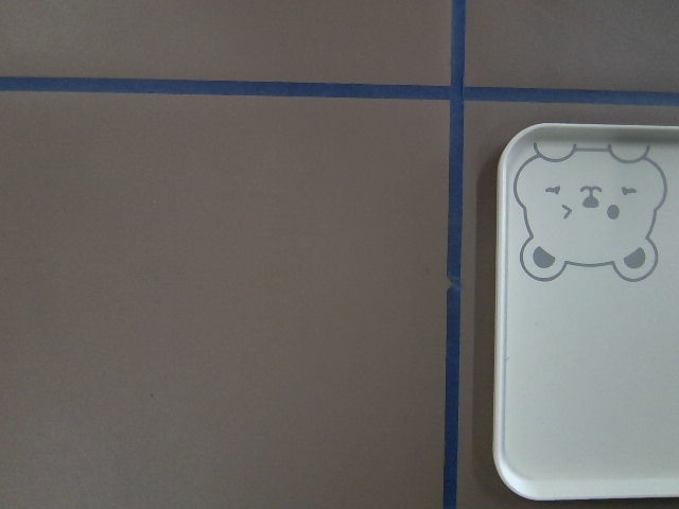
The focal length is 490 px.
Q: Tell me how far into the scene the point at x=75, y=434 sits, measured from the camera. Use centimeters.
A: Roughly 34.8 centimeters
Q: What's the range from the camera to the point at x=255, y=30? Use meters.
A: Roughly 0.347 meters
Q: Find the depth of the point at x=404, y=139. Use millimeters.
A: Roughly 352 millimeters
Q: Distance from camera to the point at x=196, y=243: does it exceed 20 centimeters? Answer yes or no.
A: Yes
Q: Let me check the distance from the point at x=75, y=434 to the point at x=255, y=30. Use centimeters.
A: Roughly 31.2 centimeters
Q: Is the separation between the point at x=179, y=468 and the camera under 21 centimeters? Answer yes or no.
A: No
